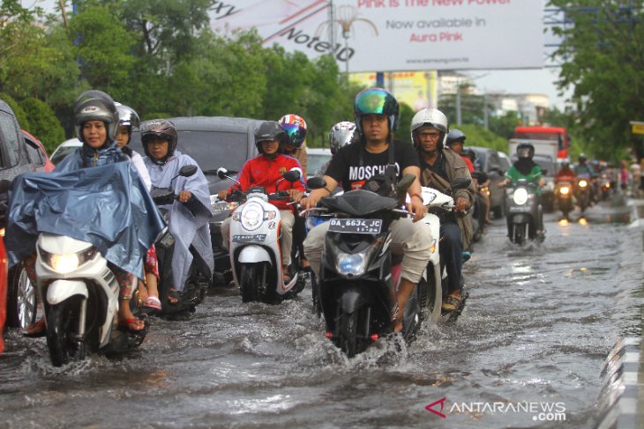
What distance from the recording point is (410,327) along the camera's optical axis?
7801 millimetres

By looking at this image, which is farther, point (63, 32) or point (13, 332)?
point (63, 32)

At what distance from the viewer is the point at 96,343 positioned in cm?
712

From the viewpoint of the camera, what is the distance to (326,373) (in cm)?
697

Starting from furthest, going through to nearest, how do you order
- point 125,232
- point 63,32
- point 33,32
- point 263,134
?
point 63,32 > point 33,32 > point 263,134 > point 125,232

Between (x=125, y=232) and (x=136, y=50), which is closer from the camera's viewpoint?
(x=125, y=232)

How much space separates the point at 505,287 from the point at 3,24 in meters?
9.11

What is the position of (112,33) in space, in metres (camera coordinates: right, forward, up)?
(-3.79, 21.56, 3.27)

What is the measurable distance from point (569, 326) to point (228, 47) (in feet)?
69.3

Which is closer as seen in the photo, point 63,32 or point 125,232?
point 125,232

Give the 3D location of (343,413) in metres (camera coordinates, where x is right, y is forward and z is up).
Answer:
(0.11, 5.98, -1.00)

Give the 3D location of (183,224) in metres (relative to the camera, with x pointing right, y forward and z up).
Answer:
(-1.11, 9.60, -0.08)

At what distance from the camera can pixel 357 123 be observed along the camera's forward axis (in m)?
7.85

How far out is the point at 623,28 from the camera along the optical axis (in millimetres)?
47906

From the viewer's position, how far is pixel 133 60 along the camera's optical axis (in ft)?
73.4

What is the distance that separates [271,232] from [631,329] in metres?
3.16

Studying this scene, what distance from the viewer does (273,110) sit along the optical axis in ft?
112

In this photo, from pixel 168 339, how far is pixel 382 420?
3.11m

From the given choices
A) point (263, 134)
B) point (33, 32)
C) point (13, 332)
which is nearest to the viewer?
point (13, 332)

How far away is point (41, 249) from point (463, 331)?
11.4 ft

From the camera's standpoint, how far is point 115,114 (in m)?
7.61

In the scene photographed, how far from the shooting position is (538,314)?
9852mm

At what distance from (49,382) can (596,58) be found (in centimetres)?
4057
